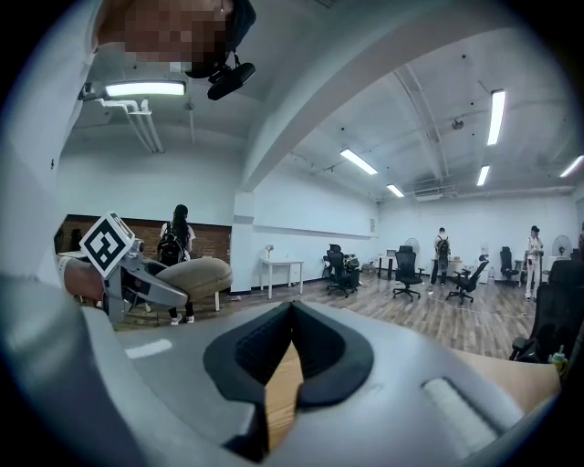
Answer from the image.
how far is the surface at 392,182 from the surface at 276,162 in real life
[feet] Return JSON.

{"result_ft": 15.2}

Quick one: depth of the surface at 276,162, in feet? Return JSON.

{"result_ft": 5.3}

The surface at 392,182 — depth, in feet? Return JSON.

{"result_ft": 13.5}

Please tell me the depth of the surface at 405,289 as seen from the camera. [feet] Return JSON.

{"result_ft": 8.1}

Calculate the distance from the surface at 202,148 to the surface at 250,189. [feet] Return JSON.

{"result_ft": 4.7}

